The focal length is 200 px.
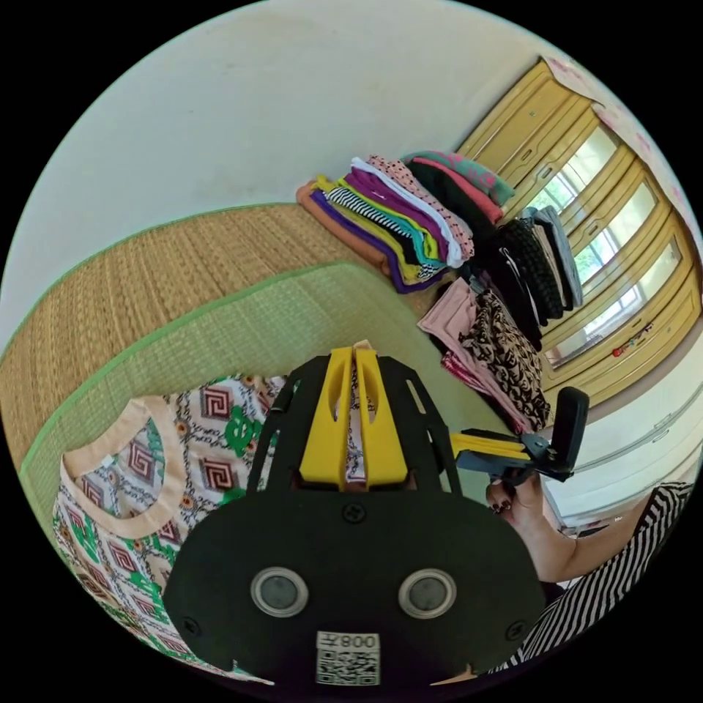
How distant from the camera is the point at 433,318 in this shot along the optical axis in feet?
1.84

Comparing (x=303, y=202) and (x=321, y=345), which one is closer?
(x=321, y=345)

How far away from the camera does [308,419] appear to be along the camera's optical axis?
0.260 feet

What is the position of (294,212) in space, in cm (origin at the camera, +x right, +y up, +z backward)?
(-18.5, 42.9, -50.5)

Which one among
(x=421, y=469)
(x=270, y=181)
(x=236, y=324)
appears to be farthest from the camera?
(x=270, y=181)

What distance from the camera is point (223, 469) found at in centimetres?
18.7

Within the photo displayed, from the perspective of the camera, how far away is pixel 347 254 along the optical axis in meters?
0.52

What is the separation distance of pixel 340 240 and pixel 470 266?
66.4 cm

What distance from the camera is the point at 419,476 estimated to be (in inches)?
2.38

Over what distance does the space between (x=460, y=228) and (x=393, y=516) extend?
1.940 ft

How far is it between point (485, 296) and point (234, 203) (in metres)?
0.87

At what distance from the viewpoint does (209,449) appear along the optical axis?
189 millimetres

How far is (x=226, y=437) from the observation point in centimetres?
20.7

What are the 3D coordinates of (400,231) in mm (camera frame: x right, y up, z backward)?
(113, 324, -465)

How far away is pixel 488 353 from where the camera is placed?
47.4 centimetres

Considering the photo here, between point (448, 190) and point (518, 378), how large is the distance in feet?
2.78

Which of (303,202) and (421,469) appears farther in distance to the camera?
(303,202)

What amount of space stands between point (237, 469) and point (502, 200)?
51.46 inches

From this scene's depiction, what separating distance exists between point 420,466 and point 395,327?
1.418 ft

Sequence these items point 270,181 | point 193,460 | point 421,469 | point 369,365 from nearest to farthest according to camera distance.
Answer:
1. point 421,469
2. point 369,365
3. point 193,460
4. point 270,181

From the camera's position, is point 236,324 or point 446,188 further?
point 446,188

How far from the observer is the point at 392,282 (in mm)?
554

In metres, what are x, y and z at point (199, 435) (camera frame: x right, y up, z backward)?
(-0.186, -0.092, -0.191)
